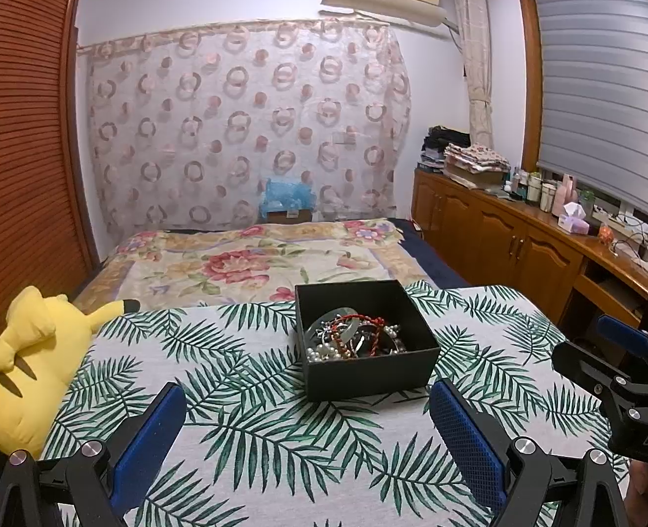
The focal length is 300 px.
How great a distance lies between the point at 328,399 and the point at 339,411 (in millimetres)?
16

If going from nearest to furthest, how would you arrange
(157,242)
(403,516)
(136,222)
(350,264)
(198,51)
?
(403,516), (350,264), (157,242), (198,51), (136,222)

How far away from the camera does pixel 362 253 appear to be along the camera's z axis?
4.210 feet

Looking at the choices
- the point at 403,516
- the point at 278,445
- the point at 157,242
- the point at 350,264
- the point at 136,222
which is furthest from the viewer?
the point at 136,222

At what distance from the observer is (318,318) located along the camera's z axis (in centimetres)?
36.5

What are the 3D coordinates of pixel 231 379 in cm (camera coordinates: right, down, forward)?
(-9.6, 11.9, 29.1)

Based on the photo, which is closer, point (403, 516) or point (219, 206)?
point (403, 516)

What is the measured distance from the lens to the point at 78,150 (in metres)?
1.55

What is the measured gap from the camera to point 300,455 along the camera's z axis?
0.22 meters

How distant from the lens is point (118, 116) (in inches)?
61.86

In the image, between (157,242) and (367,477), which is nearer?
(367,477)

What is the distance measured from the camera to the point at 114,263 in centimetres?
107.6

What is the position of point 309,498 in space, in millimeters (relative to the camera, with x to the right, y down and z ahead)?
(-9, 178, 181)

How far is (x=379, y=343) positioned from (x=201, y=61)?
211.7 cm

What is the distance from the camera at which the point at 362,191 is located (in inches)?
86.57

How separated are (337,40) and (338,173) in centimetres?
101.2

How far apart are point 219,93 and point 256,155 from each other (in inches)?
20.73

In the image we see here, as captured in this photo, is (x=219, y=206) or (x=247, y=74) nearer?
(x=247, y=74)

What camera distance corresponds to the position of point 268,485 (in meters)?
0.19

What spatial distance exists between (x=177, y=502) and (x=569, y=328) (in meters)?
1.56

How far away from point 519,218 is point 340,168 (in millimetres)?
1268

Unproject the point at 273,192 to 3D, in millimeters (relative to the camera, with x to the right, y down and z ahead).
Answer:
(-347, -499, 2076)

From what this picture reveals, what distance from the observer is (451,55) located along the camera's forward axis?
73.18 inches
